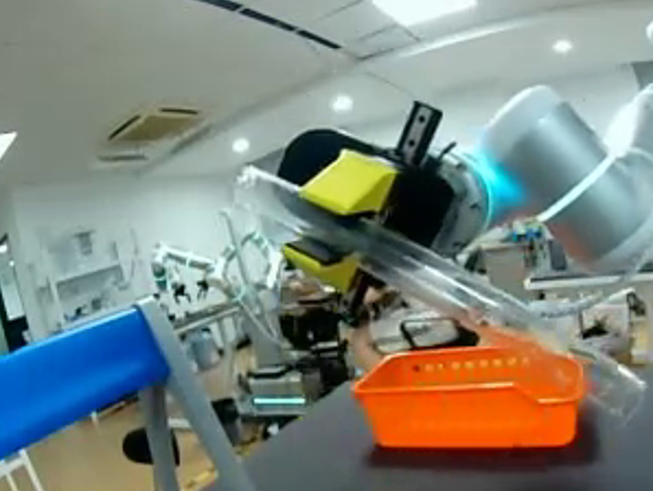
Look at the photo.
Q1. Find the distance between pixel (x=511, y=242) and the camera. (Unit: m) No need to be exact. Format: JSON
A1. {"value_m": 3.8}

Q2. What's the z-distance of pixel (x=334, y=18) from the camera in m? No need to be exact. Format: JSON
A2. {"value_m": 3.1}

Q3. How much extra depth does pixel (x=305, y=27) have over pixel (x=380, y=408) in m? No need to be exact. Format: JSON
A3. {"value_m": 2.6}

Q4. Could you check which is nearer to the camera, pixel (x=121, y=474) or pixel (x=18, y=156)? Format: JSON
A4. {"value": "pixel (x=121, y=474)"}

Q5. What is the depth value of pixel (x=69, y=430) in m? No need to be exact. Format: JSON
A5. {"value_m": 3.7}

